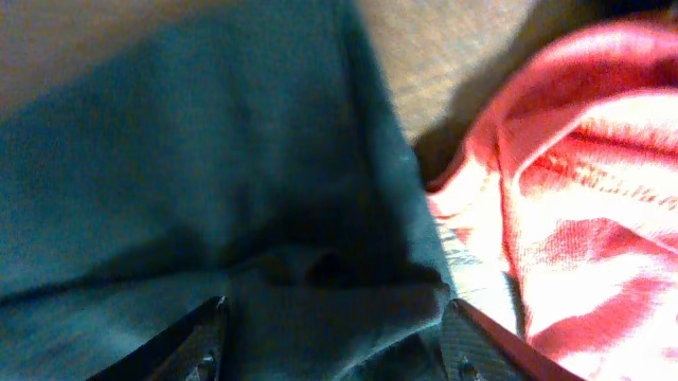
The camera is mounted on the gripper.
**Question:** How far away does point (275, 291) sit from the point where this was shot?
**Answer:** 10.9 centimeters

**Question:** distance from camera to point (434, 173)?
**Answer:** 10.6 centimeters

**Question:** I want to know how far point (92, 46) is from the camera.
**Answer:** 10.7 centimeters

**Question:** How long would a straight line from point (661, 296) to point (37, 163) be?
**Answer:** 20.1 centimeters

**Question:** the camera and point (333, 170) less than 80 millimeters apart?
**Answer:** nope

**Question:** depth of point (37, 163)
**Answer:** 12.0 centimeters

